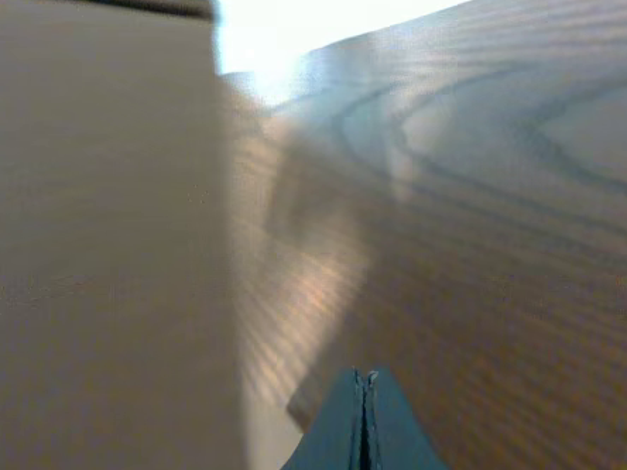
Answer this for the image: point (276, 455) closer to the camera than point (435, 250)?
no
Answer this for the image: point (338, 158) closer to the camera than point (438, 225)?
no
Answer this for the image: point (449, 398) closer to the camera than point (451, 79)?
yes
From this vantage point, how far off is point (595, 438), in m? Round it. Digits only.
0.14
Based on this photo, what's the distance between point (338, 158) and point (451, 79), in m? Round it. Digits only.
0.11
